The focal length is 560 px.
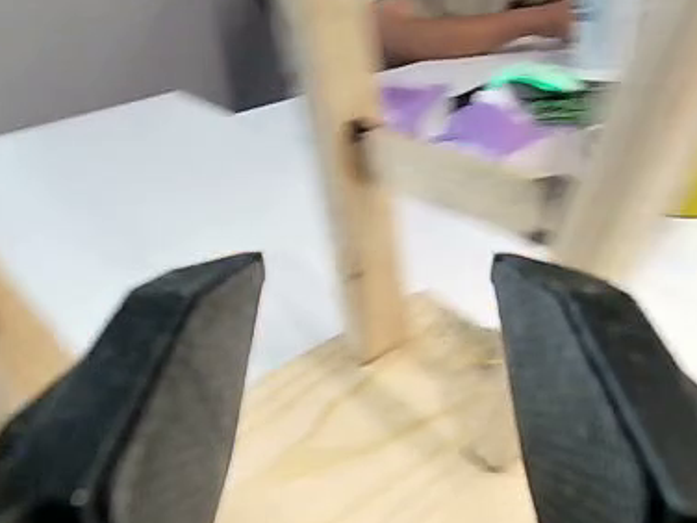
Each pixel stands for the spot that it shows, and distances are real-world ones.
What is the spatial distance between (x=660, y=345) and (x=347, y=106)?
0.19 metres

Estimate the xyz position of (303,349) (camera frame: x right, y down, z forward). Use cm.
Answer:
(-2.8, 5.4, 34.8)

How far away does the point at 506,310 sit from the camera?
9.5 cm

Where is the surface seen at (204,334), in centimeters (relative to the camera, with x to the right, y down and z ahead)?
(-1.8, 0.9, 7.2)

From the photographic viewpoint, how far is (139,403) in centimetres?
5.9

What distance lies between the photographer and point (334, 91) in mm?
225

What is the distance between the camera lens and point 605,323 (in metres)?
0.07

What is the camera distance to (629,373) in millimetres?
61

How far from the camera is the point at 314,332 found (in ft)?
1.19

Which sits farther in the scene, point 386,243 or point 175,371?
point 386,243

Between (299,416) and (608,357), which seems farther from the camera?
(299,416)

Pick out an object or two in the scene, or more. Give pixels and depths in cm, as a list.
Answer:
- seat board (354, 481): 26.0 cm
- leg (334, 127): 23.4 cm

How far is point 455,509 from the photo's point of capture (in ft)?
0.79

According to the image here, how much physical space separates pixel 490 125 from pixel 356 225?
265 mm

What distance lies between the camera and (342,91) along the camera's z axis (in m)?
0.23

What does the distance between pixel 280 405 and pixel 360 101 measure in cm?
16.9

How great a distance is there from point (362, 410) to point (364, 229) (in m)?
0.10
